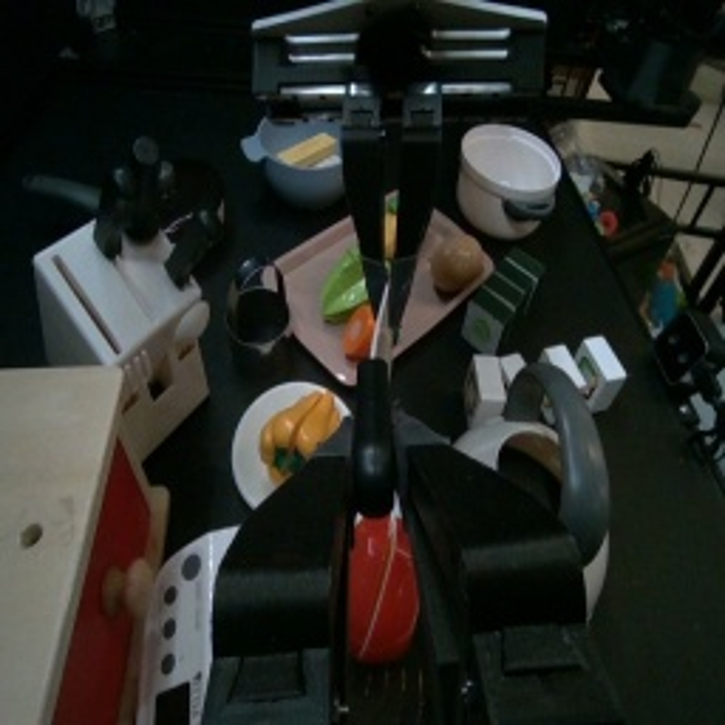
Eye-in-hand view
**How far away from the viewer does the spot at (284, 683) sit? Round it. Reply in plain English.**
The distance between the lens and the spot at (284, 683) is 7 cm.

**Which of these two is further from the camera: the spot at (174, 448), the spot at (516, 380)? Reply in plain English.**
Comparing the spot at (174, 448) with the spot at (516, 380), the object at greater depth is the spot at (174, 448).

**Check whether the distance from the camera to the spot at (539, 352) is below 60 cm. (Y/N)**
Y

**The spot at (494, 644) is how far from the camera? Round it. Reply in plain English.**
Relative to the camera, the spot at (494, 644) sits at a depth of 7 cm.

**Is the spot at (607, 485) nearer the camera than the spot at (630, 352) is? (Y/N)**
Y

